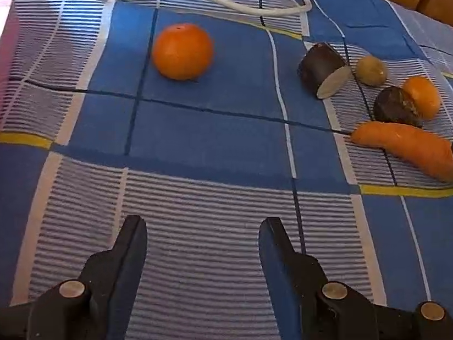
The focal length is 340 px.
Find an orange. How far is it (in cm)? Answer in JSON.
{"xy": [183, 46], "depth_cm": 20.3}
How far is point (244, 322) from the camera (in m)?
0.128
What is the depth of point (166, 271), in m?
0.138
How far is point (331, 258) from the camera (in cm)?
15.5
